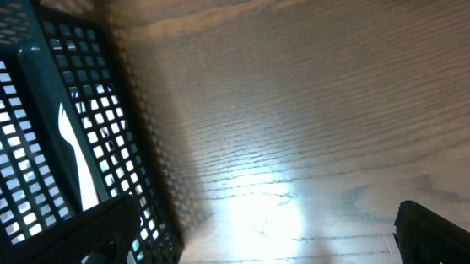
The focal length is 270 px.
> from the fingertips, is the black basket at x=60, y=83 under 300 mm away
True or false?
True
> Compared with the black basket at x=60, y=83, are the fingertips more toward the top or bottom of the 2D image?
Bottom
